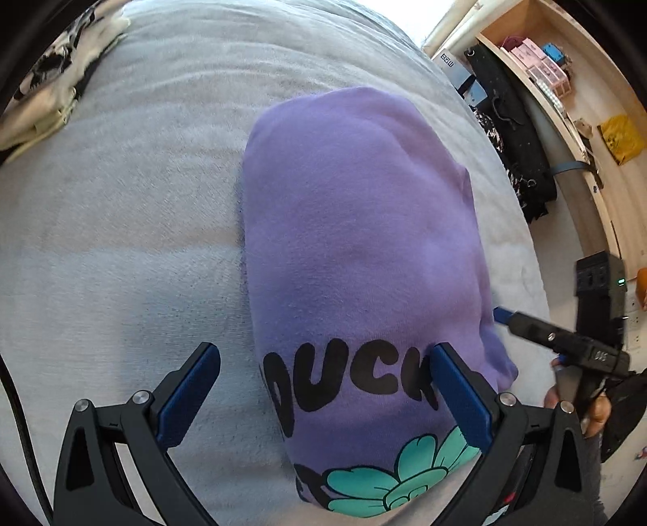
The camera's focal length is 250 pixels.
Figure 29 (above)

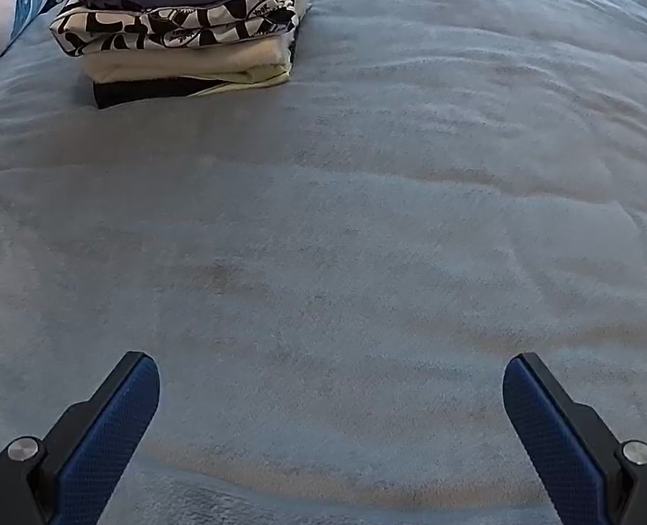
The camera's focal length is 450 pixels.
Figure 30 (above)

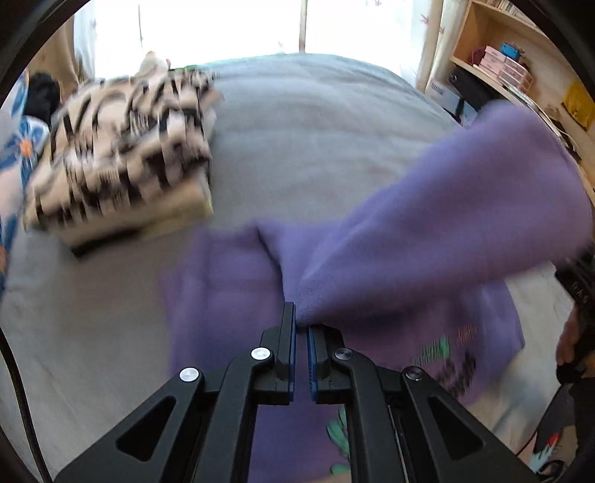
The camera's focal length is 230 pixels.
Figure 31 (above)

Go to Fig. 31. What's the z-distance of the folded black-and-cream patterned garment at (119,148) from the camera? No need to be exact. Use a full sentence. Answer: From the lens, the folded black-and-cream patterned garment at (119,148) is about 0.18 meters away.
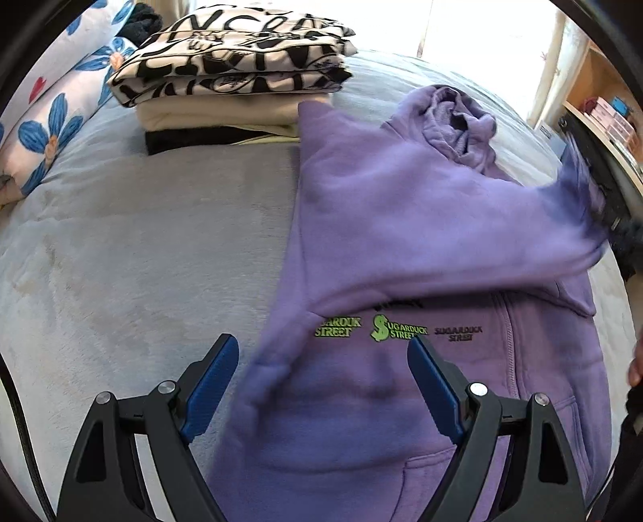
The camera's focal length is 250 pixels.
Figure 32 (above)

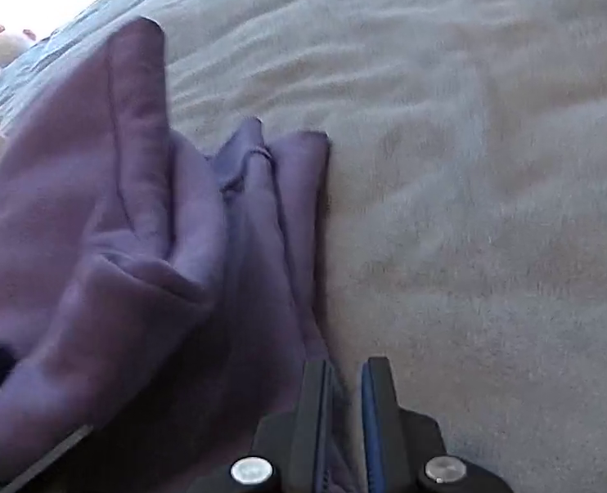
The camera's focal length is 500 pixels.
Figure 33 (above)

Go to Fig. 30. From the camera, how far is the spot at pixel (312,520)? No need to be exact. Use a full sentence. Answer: Measured from the camera, the spot at pixel (312,520) is 0.22 meters away.
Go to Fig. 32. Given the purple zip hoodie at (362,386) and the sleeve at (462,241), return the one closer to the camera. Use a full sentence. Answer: Between the purple zip hoodie at (362,386) and the sleeve at (462,241), the one closer to the camera is the purple zip hoodie.
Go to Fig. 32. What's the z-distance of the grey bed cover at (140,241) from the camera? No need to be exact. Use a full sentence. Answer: The scene depth at the grey bed cover at (140,241) is 0.18 meters.
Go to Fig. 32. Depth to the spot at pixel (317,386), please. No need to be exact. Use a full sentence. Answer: The distance between the camera and the spot at pixel (317,386) comes out to 0.13 meters.
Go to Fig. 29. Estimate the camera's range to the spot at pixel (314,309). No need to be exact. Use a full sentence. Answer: In camera coordinates, the spot at pixel (314,309) has a depth of 0.11 meters.
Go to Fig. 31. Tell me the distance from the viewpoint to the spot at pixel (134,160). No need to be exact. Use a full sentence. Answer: The distance between the camera and the spot at pixel (134,160) comes out to 0.18 meters.
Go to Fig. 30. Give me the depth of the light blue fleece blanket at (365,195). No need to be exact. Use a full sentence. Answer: The light blue fleece blanket at (365,195) lies at roughly 0.39 meters from the camera.
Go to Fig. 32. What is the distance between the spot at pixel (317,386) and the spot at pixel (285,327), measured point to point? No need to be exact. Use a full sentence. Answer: The actual distance between the spot at pixel (317,386) and the spot at pixel (285,327) is close to 0.04 meters.
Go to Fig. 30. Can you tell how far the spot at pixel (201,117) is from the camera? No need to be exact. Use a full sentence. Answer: The distance from the camera to the spot at pixel (201,117) is 0.48 meters.
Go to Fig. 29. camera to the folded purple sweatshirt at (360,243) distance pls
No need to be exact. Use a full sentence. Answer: The scene depth at the folded purple sweatshirt at (360,243) is 0.11 meters.
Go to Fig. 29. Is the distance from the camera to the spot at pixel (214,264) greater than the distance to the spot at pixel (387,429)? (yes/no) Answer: yes
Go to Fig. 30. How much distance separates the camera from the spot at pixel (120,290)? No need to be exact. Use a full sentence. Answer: The distance between the lens and the spot at pixel (120,290) is 0.33 meters.
